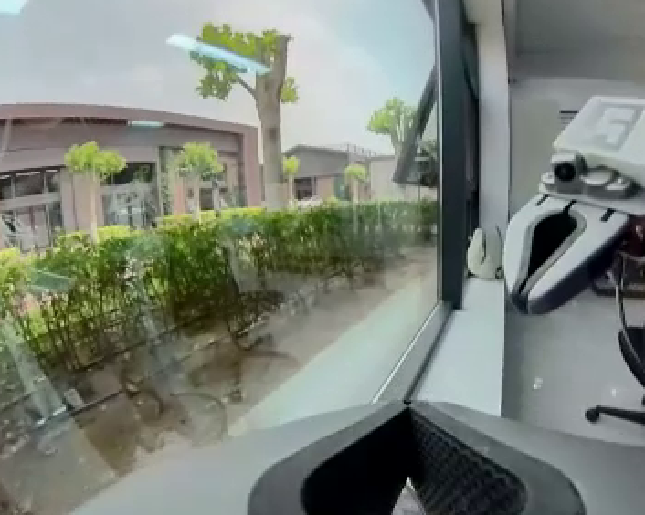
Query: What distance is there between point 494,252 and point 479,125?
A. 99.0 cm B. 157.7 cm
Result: A
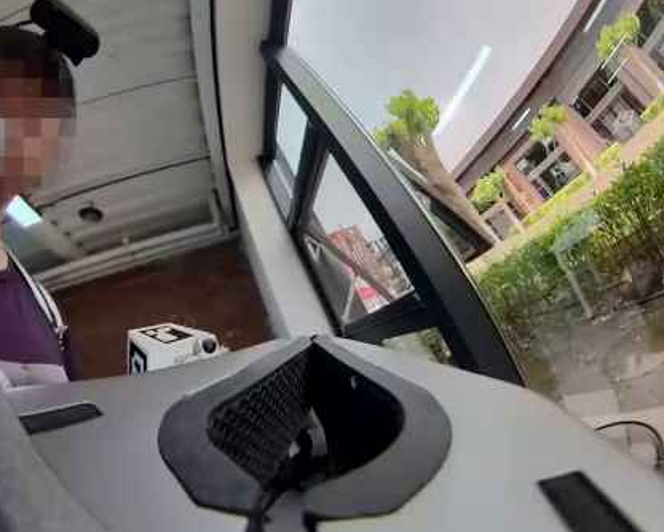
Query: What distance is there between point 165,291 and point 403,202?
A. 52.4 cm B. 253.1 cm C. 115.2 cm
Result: B
